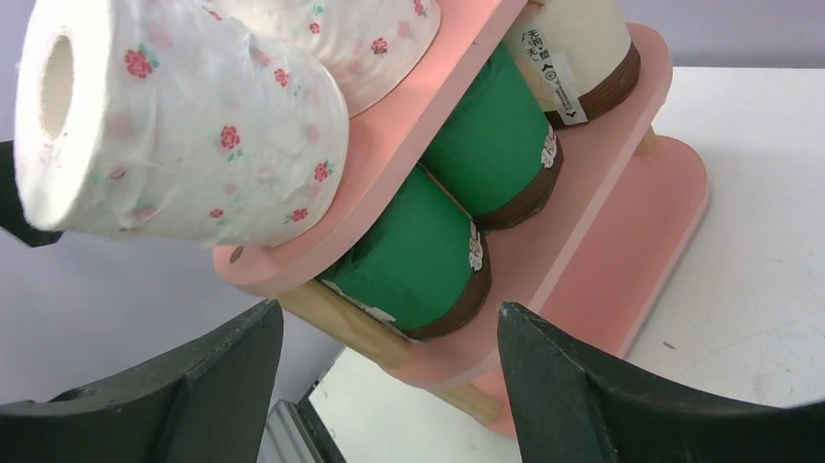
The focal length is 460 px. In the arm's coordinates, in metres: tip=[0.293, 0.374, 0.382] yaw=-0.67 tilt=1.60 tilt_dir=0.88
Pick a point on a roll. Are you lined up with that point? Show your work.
Roll: at (182, 115)
Spot straight below the gripper: below the image
Error right in the image ≈ -0.042 m
Error up in the image ≈ 0.066 m
Image right, in the arm's axes = (cos(yaw), sin(yaw)) = (cos(-0.67), sin(-0.67)) = (0.784, -0.621)
Image up, in the arm's axes = (-sin(yaw), cos(yaw)) = (0.621, 0.784)
Move = error right × image right + error up × image up = -0.042 × (0.784, -0.621) + 0.066 × (0.621, 0.784) = (0.008, 0.078) m
Target = tip + move = (0.293, 0.374) + (0.008, 0.078) = (0.301, 0.452) m
Length of the move = √(0.008² + 0.078²) = 0.078 m
Lined up (within 0.02 m)? 0.078 ≥ 0.02, so no
